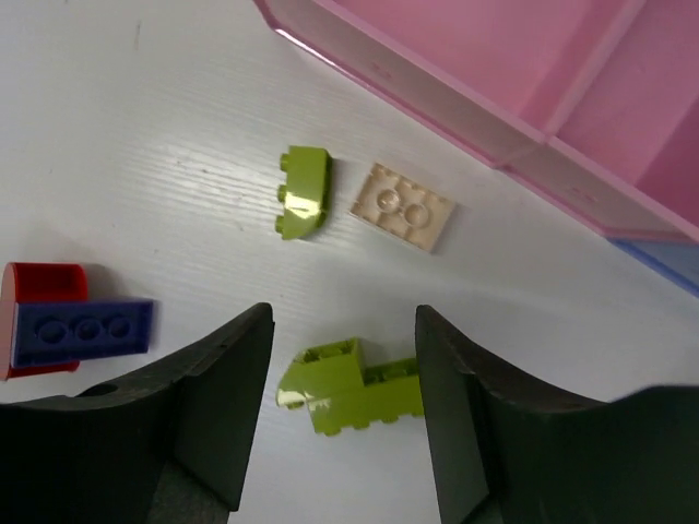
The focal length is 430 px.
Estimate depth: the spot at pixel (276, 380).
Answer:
25.4 centimeters
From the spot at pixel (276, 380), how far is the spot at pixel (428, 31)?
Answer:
21.6 centimeters
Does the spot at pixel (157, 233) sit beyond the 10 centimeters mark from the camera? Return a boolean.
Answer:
true
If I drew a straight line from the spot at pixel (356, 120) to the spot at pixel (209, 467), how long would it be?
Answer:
19.6 centimeters
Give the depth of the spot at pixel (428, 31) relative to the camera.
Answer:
23.2 centimeters
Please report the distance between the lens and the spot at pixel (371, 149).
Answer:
24.1 centimeters
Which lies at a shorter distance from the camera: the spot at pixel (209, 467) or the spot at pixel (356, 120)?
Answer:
the spot at pixel (209, 467)
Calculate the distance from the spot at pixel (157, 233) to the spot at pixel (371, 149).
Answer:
13.4 centimeters
